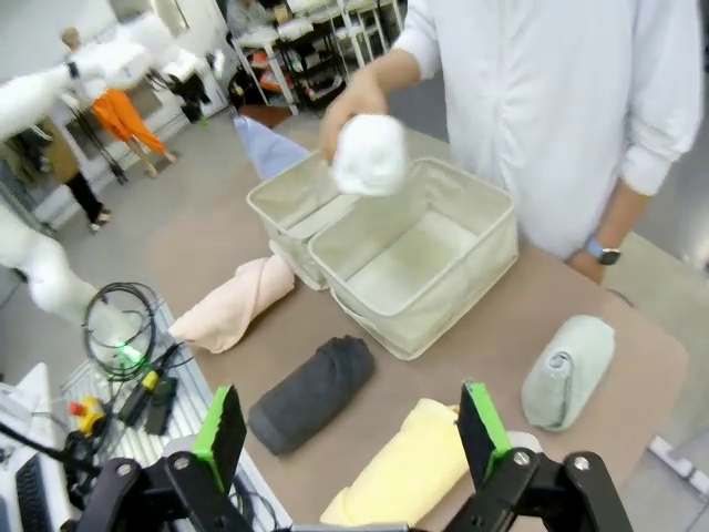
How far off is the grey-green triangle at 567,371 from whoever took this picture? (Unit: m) ~0.341 metres.
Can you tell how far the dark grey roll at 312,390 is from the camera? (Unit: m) ~0.551 metres.
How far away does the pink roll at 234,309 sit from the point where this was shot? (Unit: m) ~0.684 metres.
